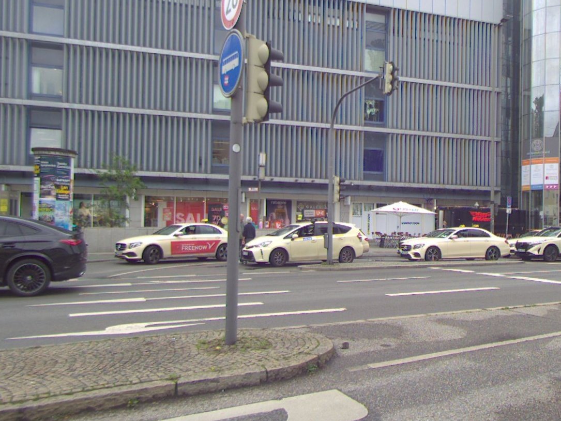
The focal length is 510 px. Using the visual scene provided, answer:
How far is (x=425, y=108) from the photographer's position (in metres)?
39.7

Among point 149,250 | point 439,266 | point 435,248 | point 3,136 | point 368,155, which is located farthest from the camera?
point 368,155

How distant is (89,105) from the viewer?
34581 mm

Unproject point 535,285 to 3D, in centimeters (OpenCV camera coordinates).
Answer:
(606, 170, 1142)

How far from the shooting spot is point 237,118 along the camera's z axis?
17.5 feet

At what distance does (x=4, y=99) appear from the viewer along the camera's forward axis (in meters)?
33.8

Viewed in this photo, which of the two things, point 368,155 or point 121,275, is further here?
point 368,155

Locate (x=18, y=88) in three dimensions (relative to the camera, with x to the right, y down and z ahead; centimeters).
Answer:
(-1627, -742, 3462)

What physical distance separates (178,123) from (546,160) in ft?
87.0

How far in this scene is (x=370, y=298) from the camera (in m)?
9.62

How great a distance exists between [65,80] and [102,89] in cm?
219

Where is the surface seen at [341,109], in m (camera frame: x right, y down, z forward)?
(4.63, -7.25, 37.97)

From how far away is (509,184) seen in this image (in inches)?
1617

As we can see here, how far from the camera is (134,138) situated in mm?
35918

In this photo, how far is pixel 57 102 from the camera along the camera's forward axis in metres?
34.3

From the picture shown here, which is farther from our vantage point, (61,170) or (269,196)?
(269,196)

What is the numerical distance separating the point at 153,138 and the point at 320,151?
11.7m

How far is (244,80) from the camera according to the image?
5.39 metres

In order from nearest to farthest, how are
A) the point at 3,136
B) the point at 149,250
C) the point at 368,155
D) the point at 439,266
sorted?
1. the point at 439,266
2. the point at 149,250
3. the point at 3,136
4. the point at 368,155

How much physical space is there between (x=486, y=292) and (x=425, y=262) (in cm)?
782

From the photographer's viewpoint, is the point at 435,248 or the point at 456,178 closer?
the point at 435,248

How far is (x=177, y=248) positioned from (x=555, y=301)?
1405cm

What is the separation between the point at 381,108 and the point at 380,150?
3.21 m
